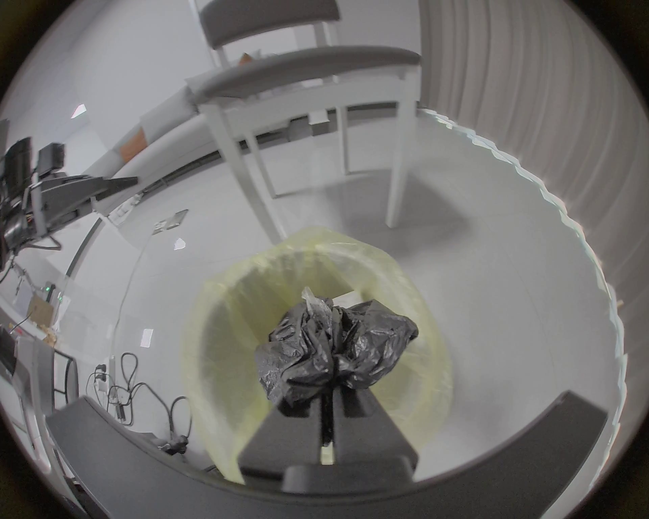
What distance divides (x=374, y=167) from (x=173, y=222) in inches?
43.91

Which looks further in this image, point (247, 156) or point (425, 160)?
point (247, 156)

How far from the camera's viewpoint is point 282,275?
213mm

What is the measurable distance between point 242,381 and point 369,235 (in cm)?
46.8

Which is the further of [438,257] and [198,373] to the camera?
[438,257]

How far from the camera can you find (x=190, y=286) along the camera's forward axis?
0.514 meters

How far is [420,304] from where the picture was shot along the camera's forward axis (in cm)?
14.7

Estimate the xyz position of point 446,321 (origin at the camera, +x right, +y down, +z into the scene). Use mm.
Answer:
(279, 138, 338)

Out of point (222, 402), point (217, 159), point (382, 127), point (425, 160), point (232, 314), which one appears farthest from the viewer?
point (217, 159)

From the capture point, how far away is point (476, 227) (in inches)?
18.30

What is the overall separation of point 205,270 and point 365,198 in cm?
62.9

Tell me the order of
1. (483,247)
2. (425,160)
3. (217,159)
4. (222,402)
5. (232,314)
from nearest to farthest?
1. (222,402)
2. (232,314)
3. (483,247)
4. (425,160)
5. (217,159)

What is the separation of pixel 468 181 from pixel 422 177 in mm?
226

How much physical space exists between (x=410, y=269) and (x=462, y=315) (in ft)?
0.571

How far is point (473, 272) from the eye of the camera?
387 millimetres

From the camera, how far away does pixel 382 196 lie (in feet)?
1.991

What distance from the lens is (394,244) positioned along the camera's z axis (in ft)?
1.575

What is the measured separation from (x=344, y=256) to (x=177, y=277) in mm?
686

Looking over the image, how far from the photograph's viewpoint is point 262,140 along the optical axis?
121.8cm

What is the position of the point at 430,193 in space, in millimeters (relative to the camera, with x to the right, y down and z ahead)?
(407, -257, 586)

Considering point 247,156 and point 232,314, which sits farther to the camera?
point 247,156

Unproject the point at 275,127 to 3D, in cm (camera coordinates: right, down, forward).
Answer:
(-33.7, -92.0, 102.0)

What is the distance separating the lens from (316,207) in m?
0.625
